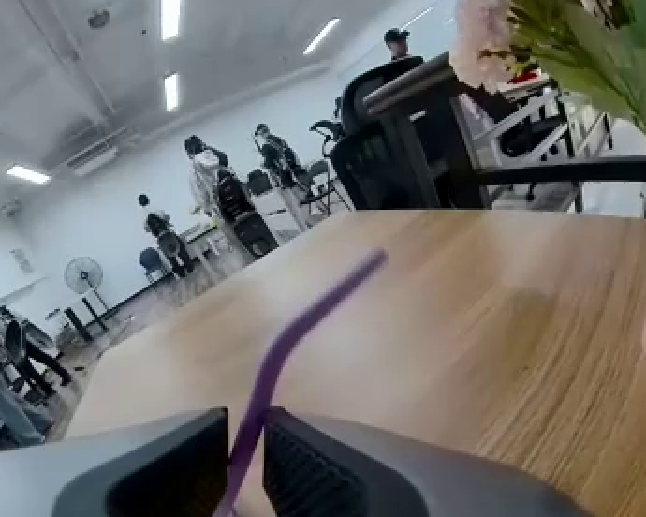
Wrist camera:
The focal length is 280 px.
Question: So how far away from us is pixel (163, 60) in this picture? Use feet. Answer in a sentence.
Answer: The camera depth at pixel (163, 60) is 12.1 feet.

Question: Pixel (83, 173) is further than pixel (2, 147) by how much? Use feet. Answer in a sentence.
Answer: The offset in depth of pixel (83, 173) relative to pixel (2, 147) is 5.7 feet.

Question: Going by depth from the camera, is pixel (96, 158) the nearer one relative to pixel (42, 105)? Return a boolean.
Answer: false

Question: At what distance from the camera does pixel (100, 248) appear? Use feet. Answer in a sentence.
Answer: The image puts pixel (100, 248) at a depth of 14.6 feet.

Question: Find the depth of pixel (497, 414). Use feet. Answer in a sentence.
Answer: Pixel (497, 414) has a depth from the camera of 0.6 feet.

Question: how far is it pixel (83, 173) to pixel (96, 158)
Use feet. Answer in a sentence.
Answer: Taking depth into account, pixel (83, 173) and pixel (96, 158) are 1.4 feet apart.

